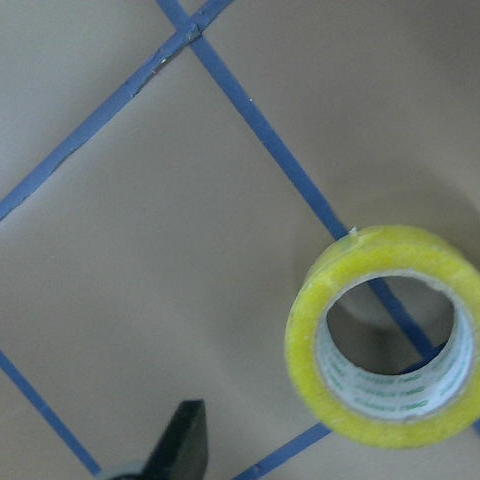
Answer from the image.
the tape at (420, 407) fingertip range: 10.6 centimetres
